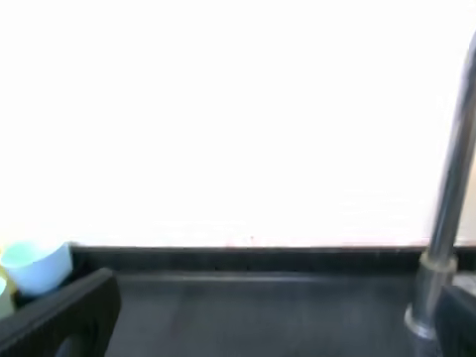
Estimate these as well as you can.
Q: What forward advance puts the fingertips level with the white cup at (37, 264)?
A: 228 mm
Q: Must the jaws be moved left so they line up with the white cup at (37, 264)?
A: yes
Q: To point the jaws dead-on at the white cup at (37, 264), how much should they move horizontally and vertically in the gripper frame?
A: 306 mm to the left, 210 mm down
